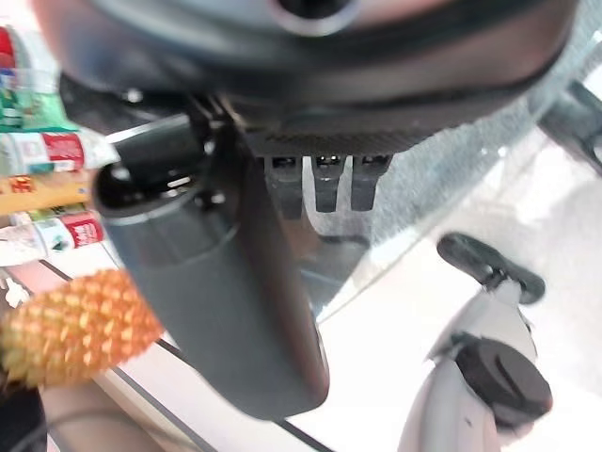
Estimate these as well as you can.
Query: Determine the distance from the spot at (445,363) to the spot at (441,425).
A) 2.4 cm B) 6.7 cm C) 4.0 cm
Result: B
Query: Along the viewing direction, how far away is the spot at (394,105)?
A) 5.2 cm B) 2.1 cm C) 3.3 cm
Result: A
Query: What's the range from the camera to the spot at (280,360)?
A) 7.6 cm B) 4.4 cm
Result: A
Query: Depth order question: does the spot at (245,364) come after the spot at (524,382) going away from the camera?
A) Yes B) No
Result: B
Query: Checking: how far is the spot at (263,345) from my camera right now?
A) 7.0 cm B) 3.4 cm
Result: A
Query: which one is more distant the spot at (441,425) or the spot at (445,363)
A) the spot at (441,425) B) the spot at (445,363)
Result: B
